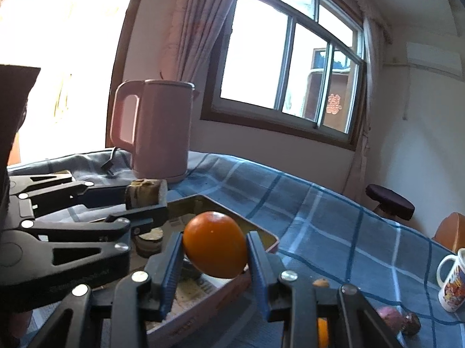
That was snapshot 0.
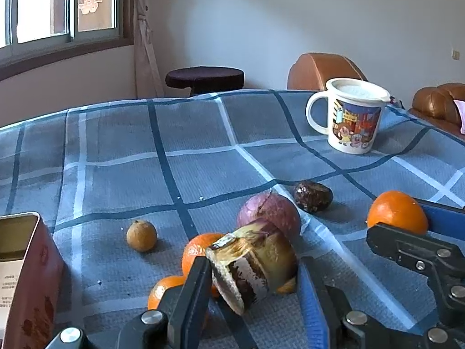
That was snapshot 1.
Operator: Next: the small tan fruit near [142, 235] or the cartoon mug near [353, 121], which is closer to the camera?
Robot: The small tan fruit.
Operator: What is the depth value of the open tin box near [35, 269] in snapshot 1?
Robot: About 137 mm.
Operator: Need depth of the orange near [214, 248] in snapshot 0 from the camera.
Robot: About 101 mm.
